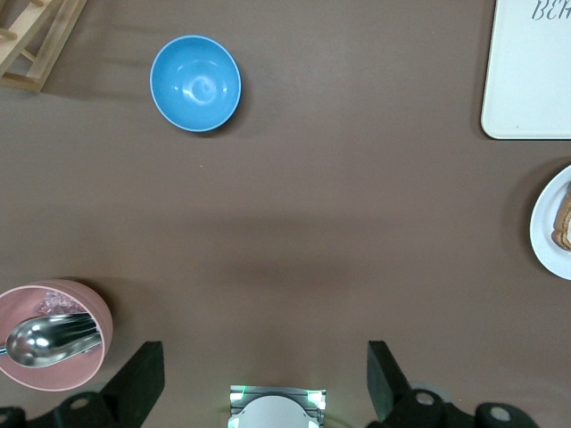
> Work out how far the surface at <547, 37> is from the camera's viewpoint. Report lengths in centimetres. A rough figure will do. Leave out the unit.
53
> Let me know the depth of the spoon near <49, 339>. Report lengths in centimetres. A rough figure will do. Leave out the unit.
59
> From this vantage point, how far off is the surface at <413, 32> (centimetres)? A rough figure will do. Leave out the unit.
53
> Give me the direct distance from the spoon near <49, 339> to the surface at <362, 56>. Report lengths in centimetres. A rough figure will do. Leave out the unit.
71
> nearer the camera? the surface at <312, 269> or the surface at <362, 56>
surface at <362, 56>
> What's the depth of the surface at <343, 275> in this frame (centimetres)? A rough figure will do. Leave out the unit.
63
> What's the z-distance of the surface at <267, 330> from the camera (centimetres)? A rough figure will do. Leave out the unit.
66
